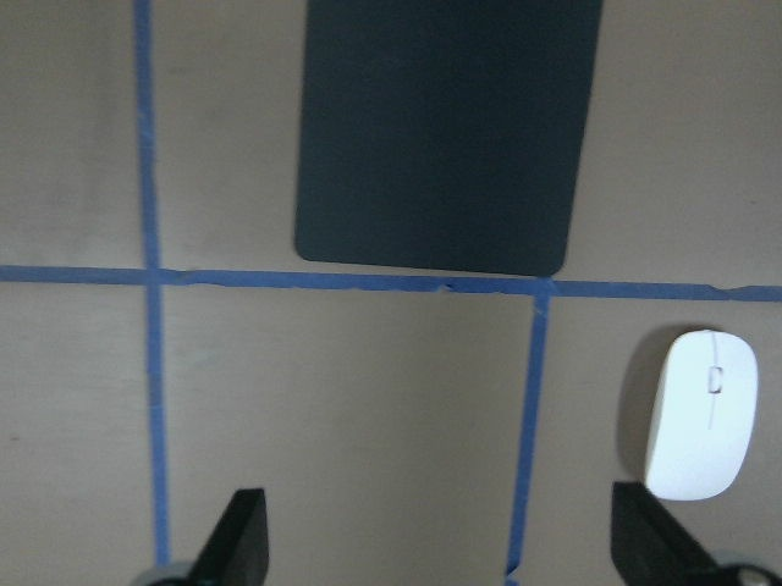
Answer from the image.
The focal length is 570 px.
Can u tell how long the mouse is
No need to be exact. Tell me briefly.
It comes to about 11 cm.
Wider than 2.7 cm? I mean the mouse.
yes
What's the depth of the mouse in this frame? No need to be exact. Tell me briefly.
I'd say 33 cm.
